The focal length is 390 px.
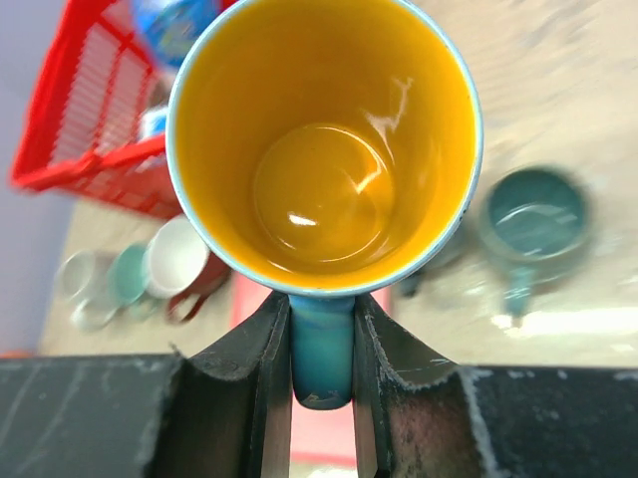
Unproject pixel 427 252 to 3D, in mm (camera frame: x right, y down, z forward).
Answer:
(25, 2, 98)

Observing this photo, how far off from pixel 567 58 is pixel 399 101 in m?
0.458

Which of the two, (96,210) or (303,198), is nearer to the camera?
(303,198)

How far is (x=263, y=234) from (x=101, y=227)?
74.1cm

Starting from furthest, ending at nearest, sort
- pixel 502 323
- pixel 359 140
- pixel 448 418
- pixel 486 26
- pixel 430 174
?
pixel 486 26 > pixel 502 323 > pixel 359 140 > pixel 430 174 > pixel 448 418

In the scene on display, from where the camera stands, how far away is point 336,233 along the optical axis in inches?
5.83

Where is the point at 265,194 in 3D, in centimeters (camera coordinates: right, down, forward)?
(-2.3, -1.9, 15.0)

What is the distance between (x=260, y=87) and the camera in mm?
126

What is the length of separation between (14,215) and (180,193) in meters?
0.843

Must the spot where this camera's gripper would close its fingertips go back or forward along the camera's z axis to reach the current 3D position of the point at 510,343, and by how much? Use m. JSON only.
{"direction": "forward", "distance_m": 0.242}

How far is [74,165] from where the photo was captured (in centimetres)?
39.7

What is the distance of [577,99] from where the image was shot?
17.27 inches

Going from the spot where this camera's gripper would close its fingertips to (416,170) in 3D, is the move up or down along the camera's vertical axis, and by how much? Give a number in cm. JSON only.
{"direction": "up", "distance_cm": 4.3}

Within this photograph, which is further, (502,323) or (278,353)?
(502,323)

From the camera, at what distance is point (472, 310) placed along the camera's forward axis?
417mm

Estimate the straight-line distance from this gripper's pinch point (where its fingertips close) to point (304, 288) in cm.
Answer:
5.2

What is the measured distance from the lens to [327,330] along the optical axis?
0.396 ft

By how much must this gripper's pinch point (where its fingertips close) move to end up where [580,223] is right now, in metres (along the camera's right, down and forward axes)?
(0.224, -0.037, 0.190)

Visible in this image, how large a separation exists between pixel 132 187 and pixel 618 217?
0.536m

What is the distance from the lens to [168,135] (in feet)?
0.332

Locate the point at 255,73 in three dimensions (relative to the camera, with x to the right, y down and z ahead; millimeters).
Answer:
(-22, -53, 121)

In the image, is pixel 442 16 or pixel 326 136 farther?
pixel 442 16

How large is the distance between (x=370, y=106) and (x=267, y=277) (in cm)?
7.4

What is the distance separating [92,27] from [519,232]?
2.099 feet

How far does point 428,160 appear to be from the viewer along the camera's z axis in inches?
4.82

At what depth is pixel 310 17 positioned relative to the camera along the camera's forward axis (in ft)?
0.356

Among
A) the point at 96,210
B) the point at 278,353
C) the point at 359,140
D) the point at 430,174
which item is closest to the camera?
the point at 278,353
